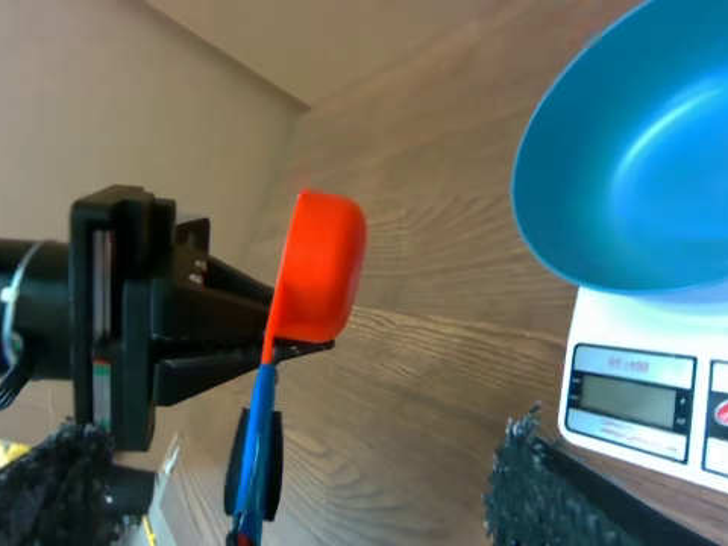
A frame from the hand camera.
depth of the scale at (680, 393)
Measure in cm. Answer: 25.7
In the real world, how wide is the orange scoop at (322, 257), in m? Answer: 0.028
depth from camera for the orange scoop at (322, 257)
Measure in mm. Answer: 167
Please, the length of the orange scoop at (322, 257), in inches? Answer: 2.1
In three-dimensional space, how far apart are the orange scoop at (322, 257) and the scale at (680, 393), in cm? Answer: 22.3
